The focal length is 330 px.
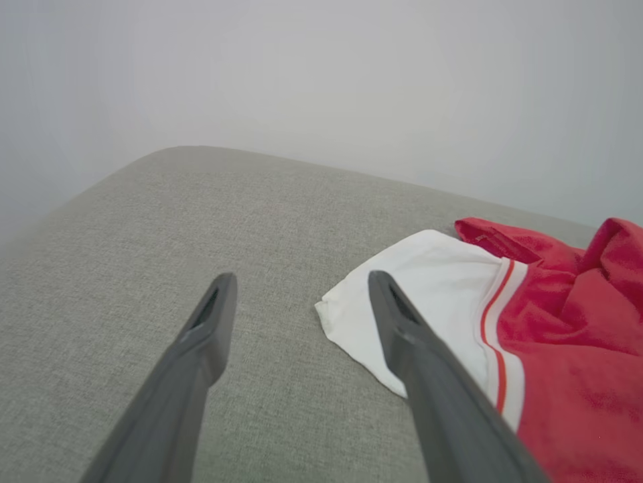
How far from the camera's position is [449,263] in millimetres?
257

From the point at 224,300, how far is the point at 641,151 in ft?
2.293

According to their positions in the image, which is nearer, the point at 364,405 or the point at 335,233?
the point at 364,405

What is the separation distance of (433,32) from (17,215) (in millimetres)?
889

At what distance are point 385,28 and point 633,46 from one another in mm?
338

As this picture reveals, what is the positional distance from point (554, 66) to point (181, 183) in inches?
20.67

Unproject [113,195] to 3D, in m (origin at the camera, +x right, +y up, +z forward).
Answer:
(-0.221, 0.049, 0.336)

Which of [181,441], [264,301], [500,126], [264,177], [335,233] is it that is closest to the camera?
[181,441]

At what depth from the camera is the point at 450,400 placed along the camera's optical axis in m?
0.065

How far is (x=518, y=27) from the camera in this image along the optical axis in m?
0.434

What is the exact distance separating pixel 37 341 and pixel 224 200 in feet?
0.641

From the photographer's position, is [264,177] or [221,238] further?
[264,177]

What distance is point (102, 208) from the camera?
314mm

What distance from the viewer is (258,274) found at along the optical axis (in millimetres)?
256

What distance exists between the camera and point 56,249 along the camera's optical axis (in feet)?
0.865

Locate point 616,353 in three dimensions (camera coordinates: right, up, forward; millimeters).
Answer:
(169, -65, 192)

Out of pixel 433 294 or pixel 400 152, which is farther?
pixel 400 152

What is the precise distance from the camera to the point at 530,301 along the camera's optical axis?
0.773 ft

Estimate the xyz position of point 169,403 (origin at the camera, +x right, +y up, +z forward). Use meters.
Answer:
(-0.029, -0.031, 0.062)

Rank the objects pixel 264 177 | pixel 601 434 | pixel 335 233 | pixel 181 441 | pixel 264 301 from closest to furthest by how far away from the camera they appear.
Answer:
pixel 181 441, pixel 601 434, pixel 264 301, pixel 335 233, pixel 264 177

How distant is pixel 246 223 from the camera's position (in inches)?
12.18

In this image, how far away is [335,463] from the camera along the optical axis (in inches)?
6.65

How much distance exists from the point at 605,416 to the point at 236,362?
0.202 meters
